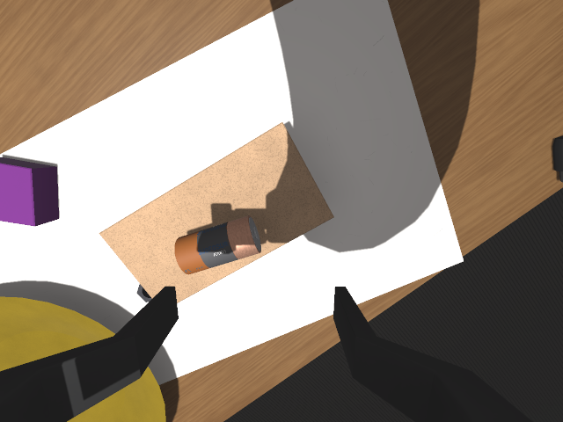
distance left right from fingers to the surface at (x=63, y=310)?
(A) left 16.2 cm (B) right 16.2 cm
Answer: (A) left 16.2 cm
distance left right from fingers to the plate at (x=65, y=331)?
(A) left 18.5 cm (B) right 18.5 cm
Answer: (A) left 18.5 cm
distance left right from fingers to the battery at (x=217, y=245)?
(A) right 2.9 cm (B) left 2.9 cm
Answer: (B) left 2.9 cm
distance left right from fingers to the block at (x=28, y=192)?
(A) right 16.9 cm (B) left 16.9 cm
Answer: (B) left 16.9 cm
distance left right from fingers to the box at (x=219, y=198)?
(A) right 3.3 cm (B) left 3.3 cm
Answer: (B) left 3.3 cm
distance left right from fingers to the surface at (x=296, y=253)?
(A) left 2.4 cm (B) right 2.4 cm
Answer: (B) right 2.4 cm
